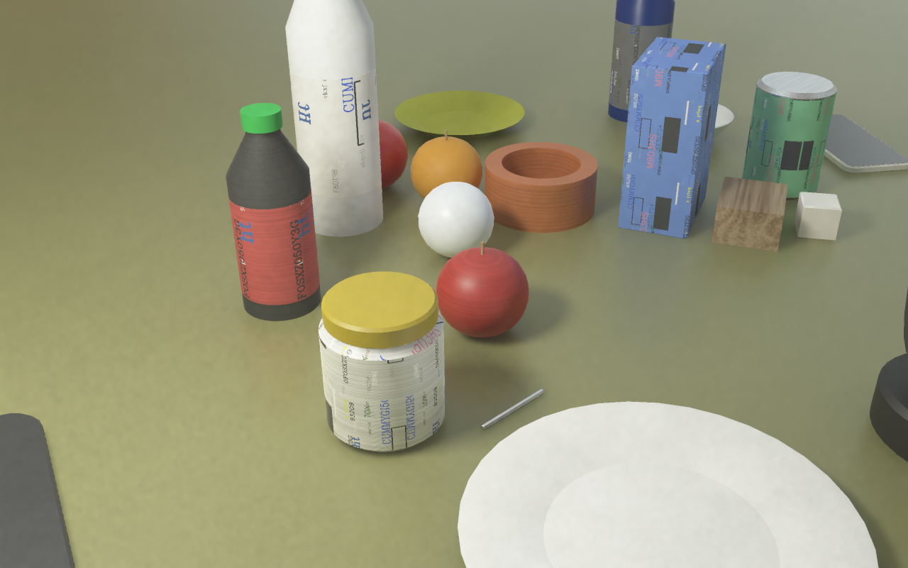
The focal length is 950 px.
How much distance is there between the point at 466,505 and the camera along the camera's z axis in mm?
551

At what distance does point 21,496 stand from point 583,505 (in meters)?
0.336

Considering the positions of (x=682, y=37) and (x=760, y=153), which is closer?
(x=760, y=153)

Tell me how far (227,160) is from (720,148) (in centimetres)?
54.9

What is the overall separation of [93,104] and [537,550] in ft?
3.036

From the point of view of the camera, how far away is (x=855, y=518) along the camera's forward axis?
21.23 inches

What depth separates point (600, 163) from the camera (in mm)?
1028

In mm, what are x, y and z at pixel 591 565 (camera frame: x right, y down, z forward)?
(76, 156, 525)

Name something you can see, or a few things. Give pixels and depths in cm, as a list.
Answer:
- phone (860, 149): 103.5 cm
- jar (382, 361): 57.3 cm

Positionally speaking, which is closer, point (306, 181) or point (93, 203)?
point (306, 181)

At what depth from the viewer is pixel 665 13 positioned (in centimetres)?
107.4

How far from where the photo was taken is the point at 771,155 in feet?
3.031

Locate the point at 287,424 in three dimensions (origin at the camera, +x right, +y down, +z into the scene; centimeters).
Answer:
(-11.3, 9.5, 64.2)

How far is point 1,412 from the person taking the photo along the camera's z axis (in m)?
0.655

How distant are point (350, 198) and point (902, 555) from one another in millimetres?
533

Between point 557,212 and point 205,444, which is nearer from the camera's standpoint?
point 205,444

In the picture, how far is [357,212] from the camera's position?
0.875 metres

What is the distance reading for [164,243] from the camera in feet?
2.865
